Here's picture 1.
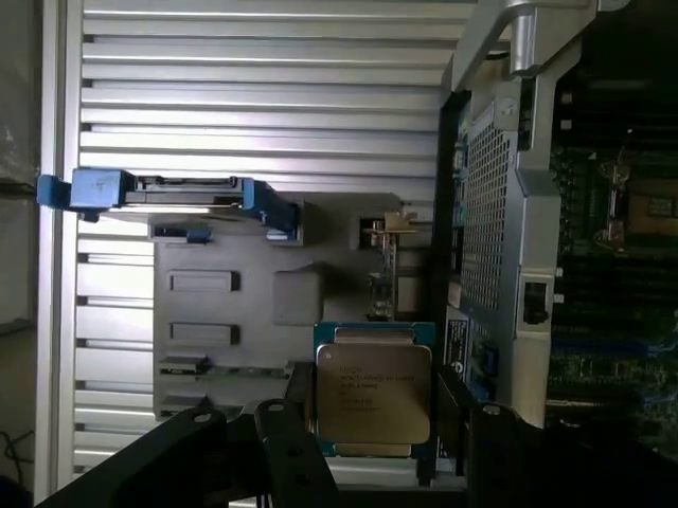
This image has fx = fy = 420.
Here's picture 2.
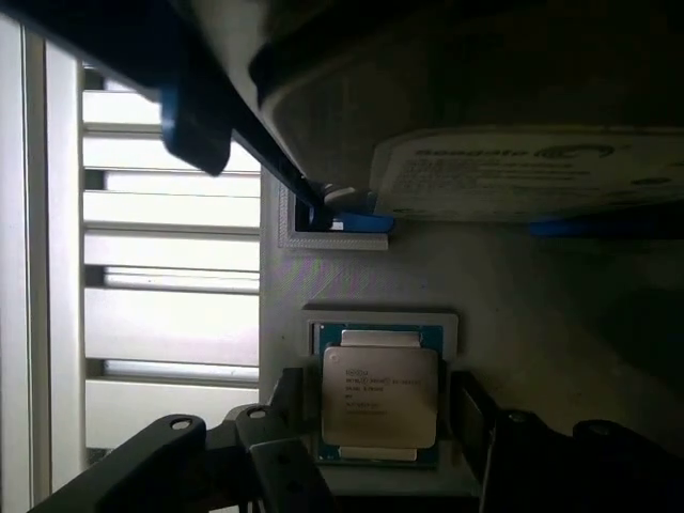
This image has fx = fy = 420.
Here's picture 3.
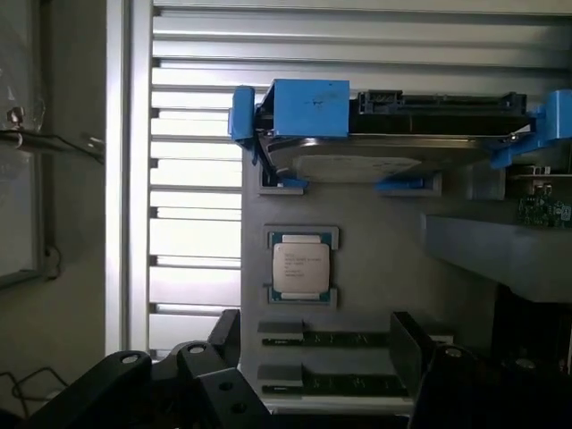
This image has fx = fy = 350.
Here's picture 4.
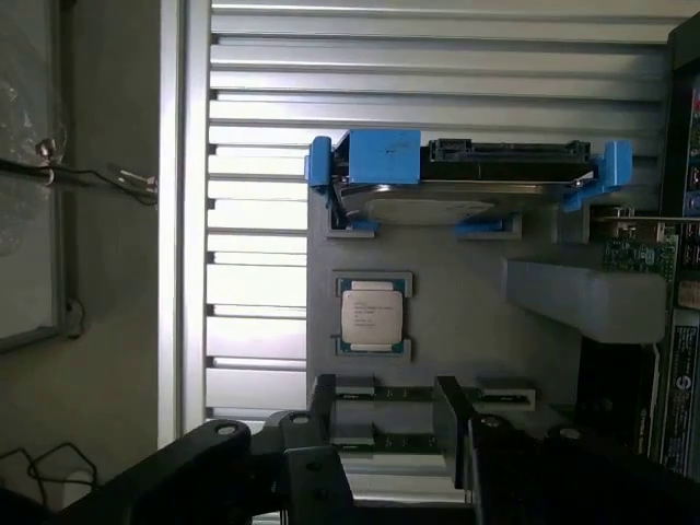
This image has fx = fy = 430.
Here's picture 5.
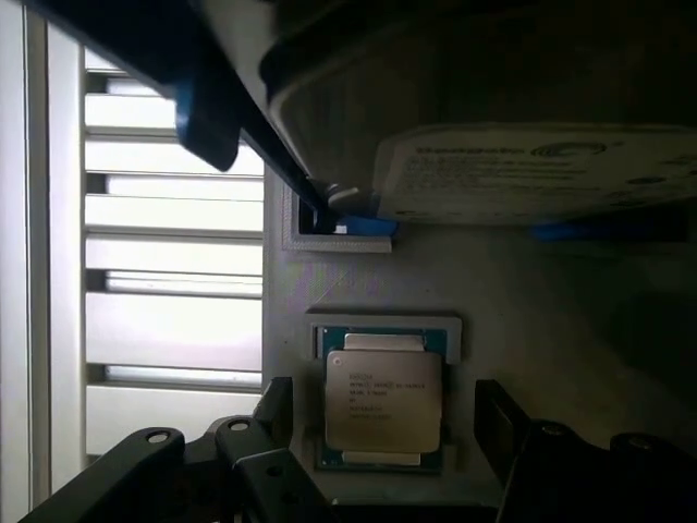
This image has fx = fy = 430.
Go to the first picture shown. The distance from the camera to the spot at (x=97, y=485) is 7 centimetres.
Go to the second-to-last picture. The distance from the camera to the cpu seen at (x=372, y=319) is 30 centimetres.
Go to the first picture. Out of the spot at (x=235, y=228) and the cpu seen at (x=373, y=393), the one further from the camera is the spot at (x=235, y=228).
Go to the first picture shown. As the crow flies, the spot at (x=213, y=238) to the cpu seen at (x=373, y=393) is 27 centimetres.
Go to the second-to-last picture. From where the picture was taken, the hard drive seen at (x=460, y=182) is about 16 centimetres away.
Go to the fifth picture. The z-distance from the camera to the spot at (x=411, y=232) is 16 centimetres.
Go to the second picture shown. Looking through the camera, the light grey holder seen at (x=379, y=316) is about 15 centimetres away.
